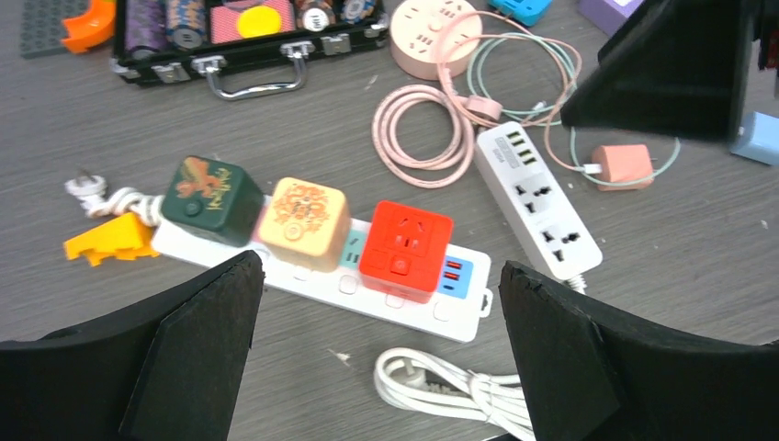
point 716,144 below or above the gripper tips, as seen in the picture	Above
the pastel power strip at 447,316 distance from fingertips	199 mm
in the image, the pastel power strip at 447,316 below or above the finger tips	Below
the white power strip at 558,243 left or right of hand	Right
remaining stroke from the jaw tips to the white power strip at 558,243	128 mm
